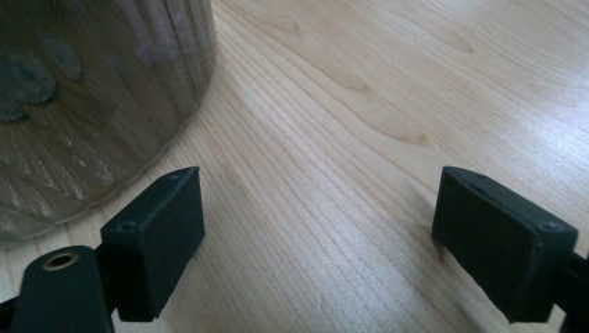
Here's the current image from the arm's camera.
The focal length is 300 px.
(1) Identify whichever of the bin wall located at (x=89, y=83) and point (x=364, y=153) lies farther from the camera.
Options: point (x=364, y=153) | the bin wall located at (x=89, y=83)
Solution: point (x=364, y=153)
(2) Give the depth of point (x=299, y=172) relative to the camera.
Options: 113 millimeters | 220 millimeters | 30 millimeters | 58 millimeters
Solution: 113 millimeters
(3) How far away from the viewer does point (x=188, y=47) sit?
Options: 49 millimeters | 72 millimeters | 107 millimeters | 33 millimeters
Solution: 107 millimeters
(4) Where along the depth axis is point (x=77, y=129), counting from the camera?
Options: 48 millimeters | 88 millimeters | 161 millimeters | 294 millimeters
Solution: 88 millimeters
